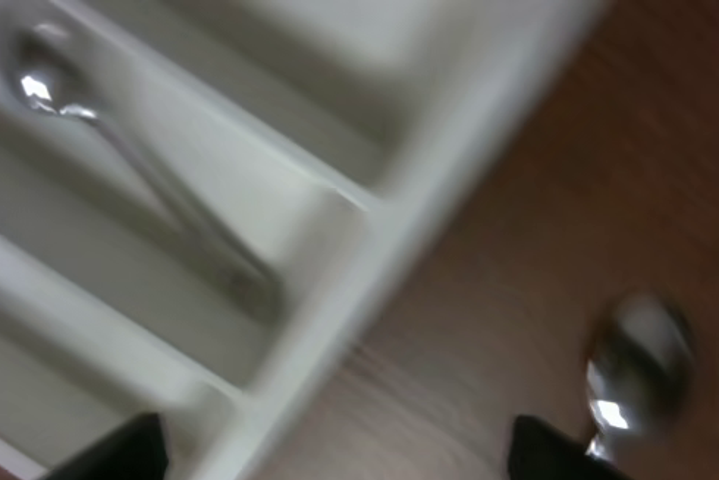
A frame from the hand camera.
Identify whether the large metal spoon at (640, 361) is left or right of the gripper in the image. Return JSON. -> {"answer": "right"}
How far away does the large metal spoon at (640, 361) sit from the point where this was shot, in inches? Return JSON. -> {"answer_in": 8.8}
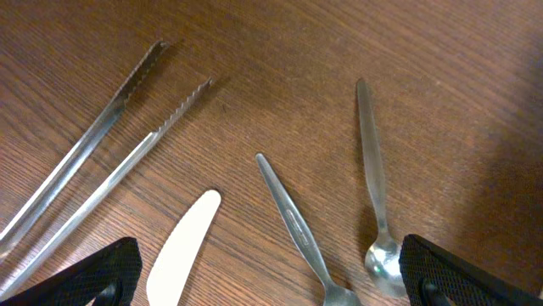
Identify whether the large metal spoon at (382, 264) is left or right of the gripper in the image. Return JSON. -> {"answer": "right"}
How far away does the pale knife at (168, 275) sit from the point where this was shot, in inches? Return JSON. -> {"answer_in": 6.8}
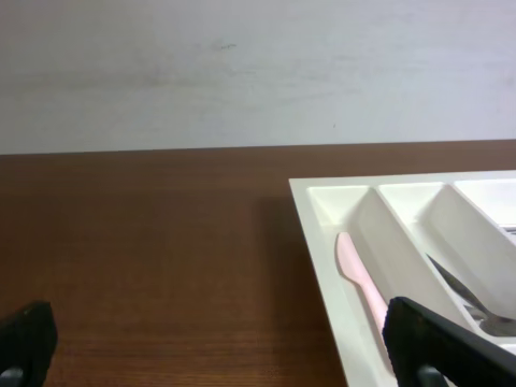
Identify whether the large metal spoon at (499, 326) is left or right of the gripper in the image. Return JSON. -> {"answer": "right"}
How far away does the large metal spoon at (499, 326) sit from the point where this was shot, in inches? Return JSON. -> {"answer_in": 10.8}
